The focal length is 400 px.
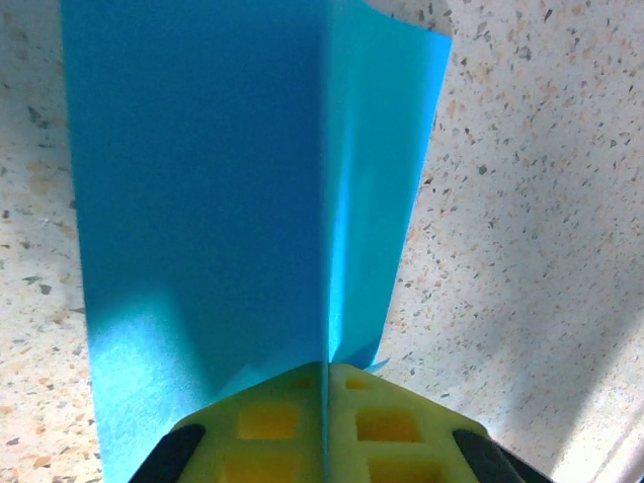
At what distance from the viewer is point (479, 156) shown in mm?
129

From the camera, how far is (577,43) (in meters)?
0.13

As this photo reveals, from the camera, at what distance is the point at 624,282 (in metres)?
0.22

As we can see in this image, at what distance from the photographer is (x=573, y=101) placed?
138 millimetres

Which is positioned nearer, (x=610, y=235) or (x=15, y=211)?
(x=15, y=211)

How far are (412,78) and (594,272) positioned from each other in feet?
0.53

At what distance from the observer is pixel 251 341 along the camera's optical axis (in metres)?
0.12

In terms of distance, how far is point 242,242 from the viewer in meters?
0.10

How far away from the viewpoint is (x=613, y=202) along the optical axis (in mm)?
177

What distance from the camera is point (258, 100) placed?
0.09m

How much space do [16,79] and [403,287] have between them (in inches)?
4.65

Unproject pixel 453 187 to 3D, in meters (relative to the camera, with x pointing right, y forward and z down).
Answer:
(0.043, 0.130, -0.018)

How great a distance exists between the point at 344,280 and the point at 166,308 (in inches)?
2.08

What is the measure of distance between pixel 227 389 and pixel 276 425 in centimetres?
5.5

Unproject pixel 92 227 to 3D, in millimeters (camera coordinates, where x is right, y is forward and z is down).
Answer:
(-51, 87, -3)

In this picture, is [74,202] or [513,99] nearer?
[74,202]

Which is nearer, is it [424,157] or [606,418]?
[424,157]
